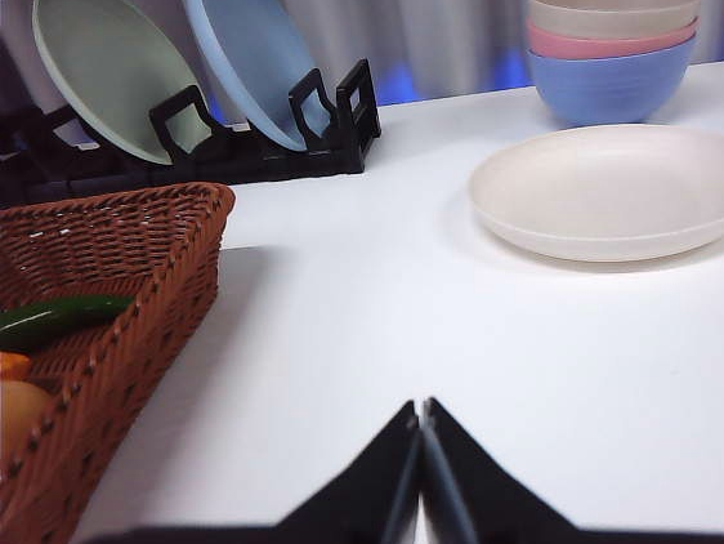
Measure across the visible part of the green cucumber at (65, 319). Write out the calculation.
Real size ≈ 2.3 cm
Opposite edges: (60, 297), (69, 334)
Apparent size = √((69 - 60)² + (334 - 297)²) = 38 px
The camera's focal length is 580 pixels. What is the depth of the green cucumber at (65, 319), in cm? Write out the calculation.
Distance from the camera = focal length · real size / apparent size = 580 · 2.3 / 38 = 35.1 cm
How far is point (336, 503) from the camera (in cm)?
8.4
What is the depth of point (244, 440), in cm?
28.5
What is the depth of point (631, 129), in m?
0.486
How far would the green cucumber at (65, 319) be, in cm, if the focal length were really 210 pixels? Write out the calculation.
Distance from the camera = focal length · real size / apparent size = 210 · 2.3 / 38 = 12.7 cm
